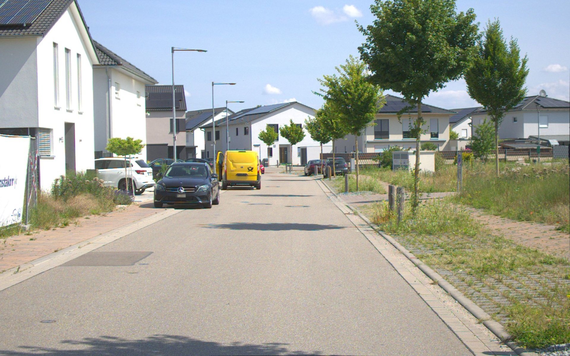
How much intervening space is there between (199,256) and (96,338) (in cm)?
730

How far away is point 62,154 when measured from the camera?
35.3m

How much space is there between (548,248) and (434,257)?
76.6 inches

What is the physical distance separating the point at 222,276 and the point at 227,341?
4.62 metres

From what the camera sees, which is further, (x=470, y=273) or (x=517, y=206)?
(x=517, y=206)

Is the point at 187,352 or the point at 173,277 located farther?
the point at 173,277

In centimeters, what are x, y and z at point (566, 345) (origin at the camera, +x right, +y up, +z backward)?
(225, -135, -806)

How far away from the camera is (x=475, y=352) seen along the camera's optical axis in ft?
26.6

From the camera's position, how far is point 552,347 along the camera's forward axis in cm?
793

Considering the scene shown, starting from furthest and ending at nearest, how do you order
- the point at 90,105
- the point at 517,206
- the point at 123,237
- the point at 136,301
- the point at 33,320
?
the point at 90,105 > the point at 517,206 > the point at 123,237 > the point at 136,301 > the point at 33,320

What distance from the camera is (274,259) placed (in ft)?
51.1

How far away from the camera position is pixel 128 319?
32.2 feet

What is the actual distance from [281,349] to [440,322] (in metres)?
2.07

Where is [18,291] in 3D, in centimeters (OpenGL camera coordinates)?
(-304, -134, -1170)

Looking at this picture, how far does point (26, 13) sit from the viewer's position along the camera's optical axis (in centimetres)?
3469

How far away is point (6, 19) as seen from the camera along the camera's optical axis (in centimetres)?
3407

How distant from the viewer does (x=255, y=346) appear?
8306 millimetres

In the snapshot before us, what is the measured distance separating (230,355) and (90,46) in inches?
1328

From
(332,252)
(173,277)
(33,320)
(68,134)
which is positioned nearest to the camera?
(33,320)

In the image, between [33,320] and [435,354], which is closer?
[435,354]

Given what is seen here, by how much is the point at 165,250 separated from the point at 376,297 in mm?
6370

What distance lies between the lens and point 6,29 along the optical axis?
33461mm

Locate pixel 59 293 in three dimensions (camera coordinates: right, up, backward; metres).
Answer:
(-2.53, -1.34, -11.54)
